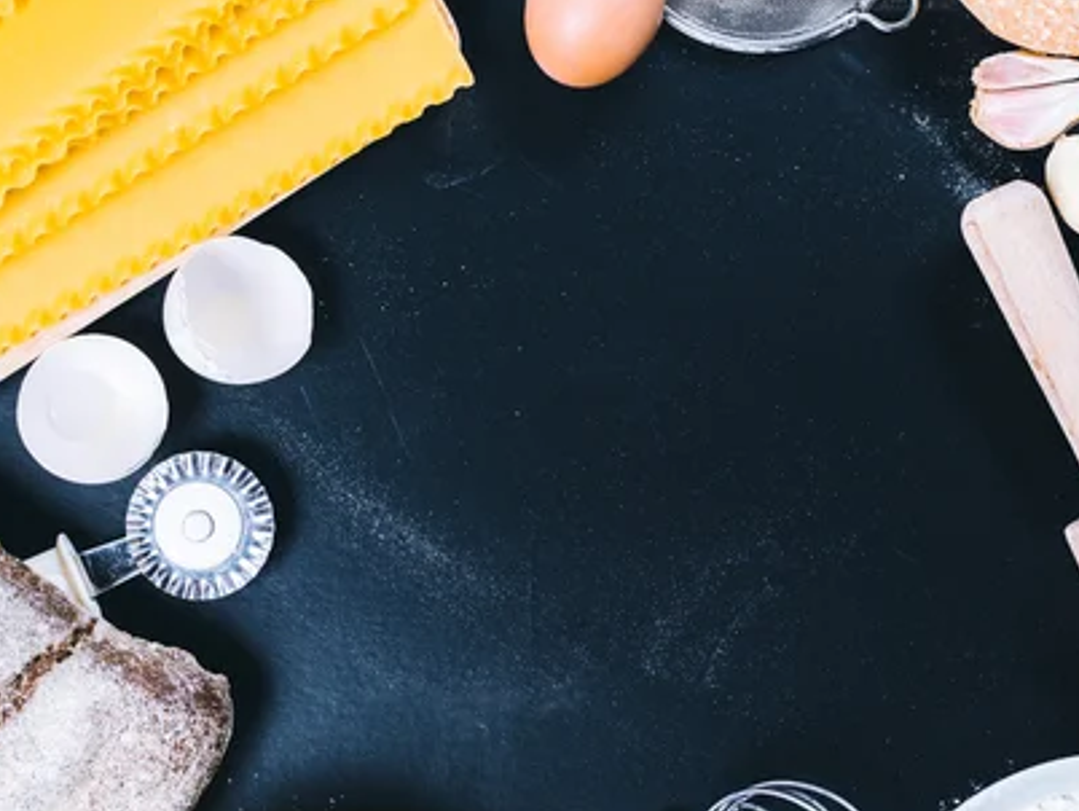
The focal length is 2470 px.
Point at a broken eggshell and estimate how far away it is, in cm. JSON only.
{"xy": [240, 312], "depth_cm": 82.3}
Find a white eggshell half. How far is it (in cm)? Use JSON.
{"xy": [92, 409], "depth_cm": 82.8}
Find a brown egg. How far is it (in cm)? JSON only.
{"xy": [594, 6], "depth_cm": 80.0}
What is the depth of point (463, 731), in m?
0.850
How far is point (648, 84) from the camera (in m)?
0.848
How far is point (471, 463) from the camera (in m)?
0.847
